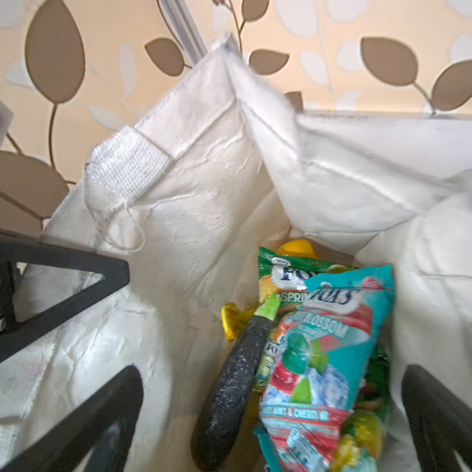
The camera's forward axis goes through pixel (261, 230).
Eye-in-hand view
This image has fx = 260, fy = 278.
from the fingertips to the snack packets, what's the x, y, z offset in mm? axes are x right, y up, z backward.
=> 43, -35, -111
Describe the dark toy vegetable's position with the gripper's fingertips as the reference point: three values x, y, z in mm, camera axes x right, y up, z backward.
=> -37, -93, -161
